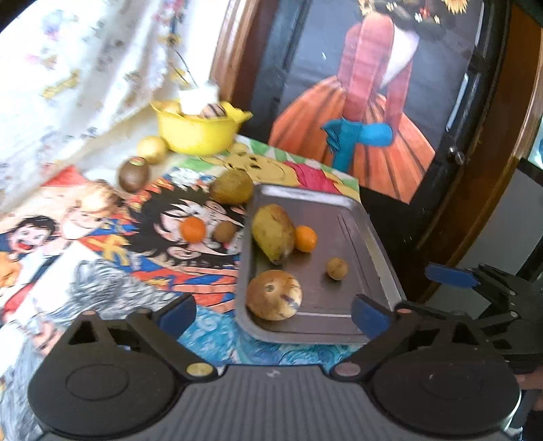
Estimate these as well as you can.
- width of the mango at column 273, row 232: 0.05 metres
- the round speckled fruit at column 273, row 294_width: 0.05 metres
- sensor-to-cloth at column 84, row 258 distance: 0.22 metres
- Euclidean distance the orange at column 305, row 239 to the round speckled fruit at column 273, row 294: 0.12 metres
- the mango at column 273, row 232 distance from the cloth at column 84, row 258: 0.22 metres
